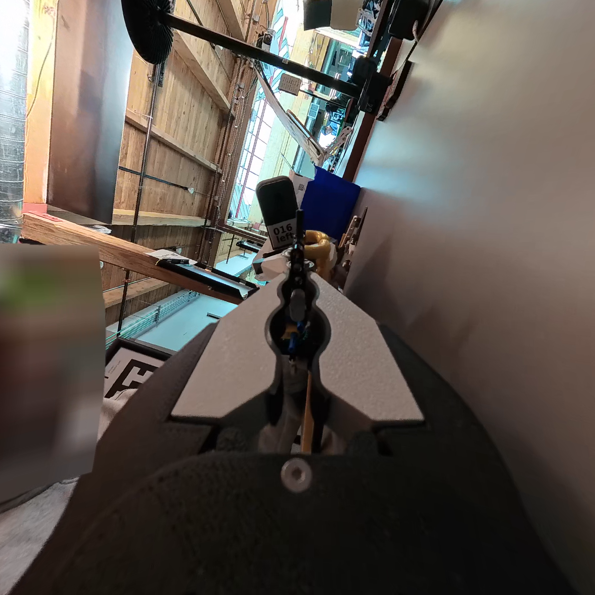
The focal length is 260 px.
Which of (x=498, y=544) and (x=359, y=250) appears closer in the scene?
(x=498, y=544)

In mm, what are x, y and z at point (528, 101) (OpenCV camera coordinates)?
(101, -86, 113)

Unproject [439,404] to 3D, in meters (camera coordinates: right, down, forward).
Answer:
(0.037, 0.028, 0.067)

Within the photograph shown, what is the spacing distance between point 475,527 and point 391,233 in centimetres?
22.5

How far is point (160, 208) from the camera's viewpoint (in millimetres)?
4683

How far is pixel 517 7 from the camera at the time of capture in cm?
14.9

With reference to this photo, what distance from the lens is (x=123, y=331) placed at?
393.7 centimetres

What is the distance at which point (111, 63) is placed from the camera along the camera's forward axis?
188.8cm

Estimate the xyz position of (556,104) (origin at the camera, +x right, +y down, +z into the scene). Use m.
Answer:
(0.098, -0.073, 0.097)

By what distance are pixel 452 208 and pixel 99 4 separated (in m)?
2.95

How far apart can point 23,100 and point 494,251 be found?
251.7cm

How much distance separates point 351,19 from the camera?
209.4cm

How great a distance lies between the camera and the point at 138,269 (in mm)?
2046

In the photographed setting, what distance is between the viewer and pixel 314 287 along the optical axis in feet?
0.39

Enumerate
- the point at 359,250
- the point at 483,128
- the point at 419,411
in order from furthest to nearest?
the point at 359,250, the point at 483,128, the point at 419,411

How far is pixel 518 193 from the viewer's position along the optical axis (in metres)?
0.10

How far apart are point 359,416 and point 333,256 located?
0.17 m

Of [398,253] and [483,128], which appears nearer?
[483,128]

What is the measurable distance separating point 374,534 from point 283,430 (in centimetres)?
30.0

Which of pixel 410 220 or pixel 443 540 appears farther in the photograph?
pixel 410 220

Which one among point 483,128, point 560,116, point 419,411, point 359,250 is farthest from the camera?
point 359,250

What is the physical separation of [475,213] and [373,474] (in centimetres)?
12.7

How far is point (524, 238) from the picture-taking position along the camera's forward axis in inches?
3.61
